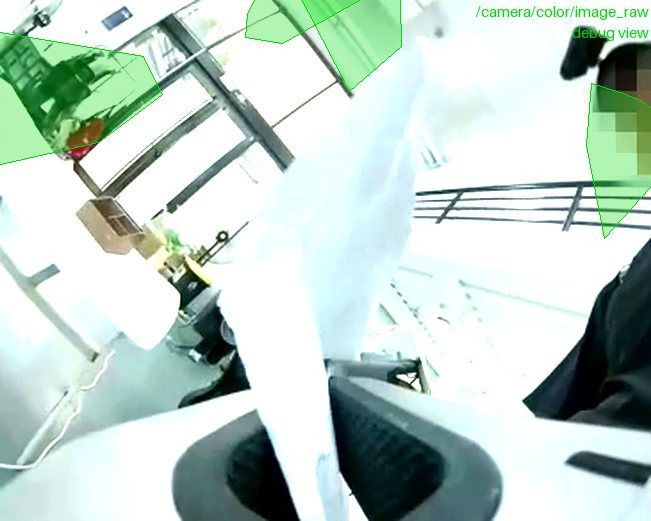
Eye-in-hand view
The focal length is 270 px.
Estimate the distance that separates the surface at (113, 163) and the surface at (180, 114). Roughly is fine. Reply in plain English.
Close to 4 ft.
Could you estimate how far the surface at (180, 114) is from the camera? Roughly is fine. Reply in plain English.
Somewhere near 11 ft.
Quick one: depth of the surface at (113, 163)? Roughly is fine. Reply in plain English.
That's 10 ft.
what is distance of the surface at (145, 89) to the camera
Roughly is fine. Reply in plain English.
Estimated at 10 ft.
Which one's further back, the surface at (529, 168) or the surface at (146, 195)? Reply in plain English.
The surface at (146, 195) is deeper.
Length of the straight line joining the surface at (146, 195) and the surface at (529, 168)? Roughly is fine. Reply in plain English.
roughly 17 ft
